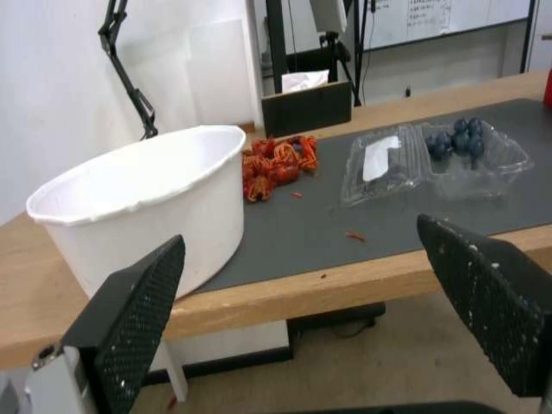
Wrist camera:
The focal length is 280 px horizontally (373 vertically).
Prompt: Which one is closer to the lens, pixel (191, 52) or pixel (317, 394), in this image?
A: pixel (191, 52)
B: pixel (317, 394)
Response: A

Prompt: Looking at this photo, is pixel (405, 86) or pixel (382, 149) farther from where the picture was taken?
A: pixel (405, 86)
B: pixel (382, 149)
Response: A

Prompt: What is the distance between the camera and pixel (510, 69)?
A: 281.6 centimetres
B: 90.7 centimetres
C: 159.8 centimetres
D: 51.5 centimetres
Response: A

